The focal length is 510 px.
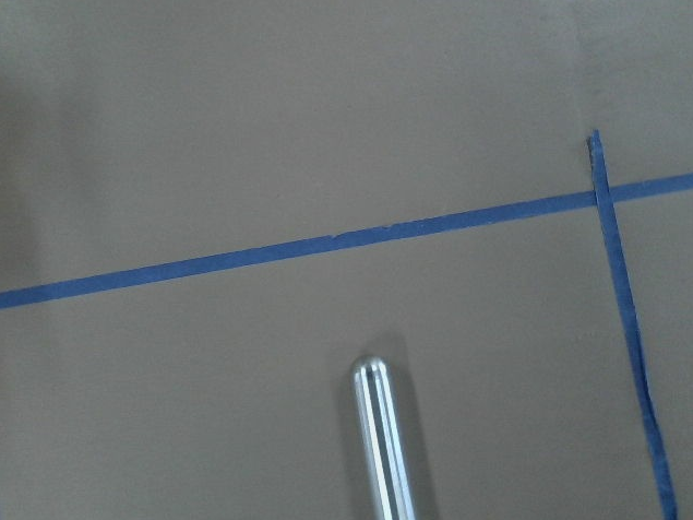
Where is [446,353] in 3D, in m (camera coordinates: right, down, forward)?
(0.062, 0.058, 0.314)

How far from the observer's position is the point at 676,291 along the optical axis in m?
0.316

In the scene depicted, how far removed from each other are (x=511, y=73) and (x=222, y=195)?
19.9 cm

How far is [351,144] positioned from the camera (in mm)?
322

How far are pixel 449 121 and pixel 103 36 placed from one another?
0.227 m

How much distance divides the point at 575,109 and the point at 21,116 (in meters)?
0.352

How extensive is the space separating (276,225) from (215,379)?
0.103m

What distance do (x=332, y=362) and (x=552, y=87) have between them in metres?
0.223

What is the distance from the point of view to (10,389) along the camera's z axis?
12.36 inches

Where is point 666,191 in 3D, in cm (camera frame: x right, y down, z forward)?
(20.2, -4.3, 32.0)

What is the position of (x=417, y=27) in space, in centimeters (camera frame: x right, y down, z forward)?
(4.5, -14.8, 32.5)

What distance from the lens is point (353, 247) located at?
318 millimetres

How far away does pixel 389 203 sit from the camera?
320 mm

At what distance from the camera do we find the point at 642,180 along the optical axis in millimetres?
320

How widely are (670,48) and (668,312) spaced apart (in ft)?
0.555

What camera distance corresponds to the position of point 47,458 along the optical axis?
31.2 centimetres

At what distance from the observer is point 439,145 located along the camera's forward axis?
321mm

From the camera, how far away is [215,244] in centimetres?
31.9
